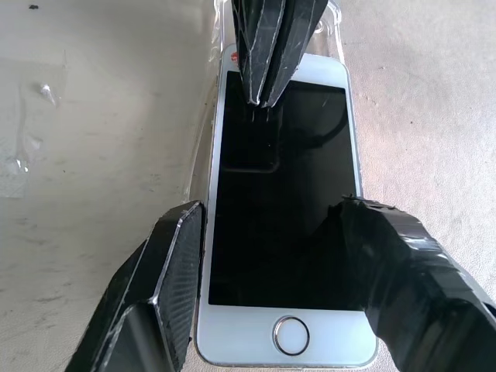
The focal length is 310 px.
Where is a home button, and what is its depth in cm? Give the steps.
Pixel: (291, 335)
Edges: (273, 336), (309, 336)
Size in the image = 309 − 273 = 36 px
Physical size ≈ 1.1 cm
Distance from the camera = focal length × physical size ÷ size in the image = 310 × 1.1 ÷ 36 = 9.5 cm
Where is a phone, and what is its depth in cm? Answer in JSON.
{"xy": [277, 306], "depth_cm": 9.2}
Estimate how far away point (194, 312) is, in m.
0.086
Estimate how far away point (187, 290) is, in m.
0.078
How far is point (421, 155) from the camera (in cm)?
14.2
